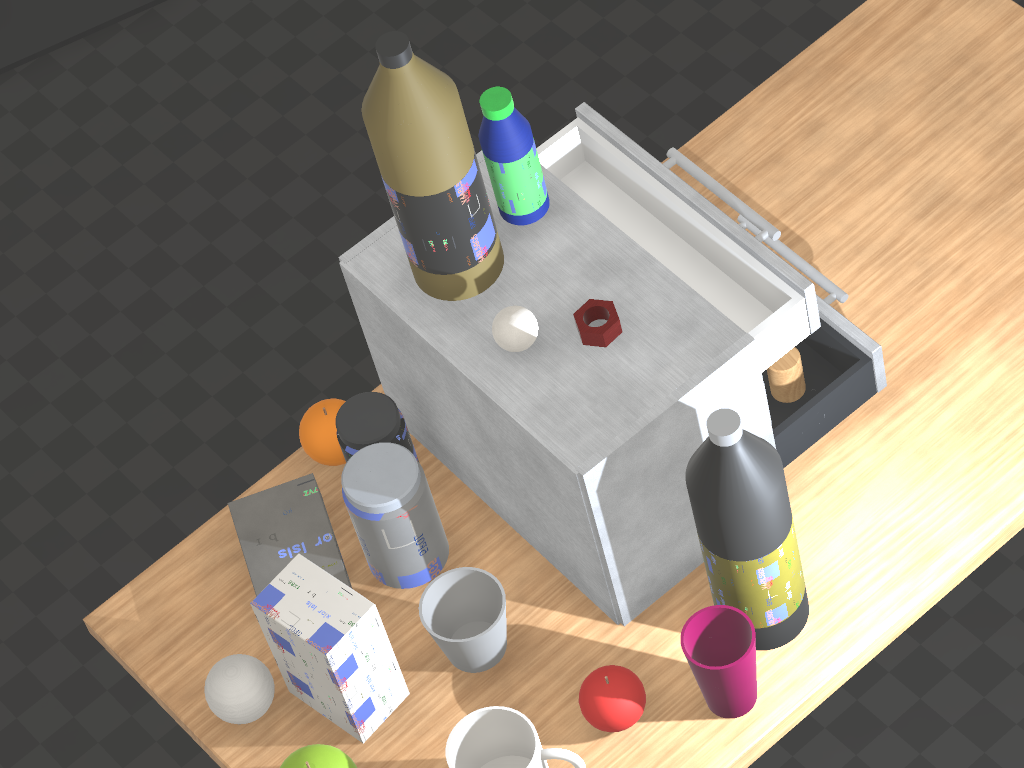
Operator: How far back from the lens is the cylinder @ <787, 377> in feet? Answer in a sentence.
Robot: The depth of the cylinder @ <787, 377> is 10.4 ft.
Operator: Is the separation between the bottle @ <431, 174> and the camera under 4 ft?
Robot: no
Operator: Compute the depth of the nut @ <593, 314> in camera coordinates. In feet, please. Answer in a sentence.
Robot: The depth at the nut @ <593, 314> is 9.8 ft.
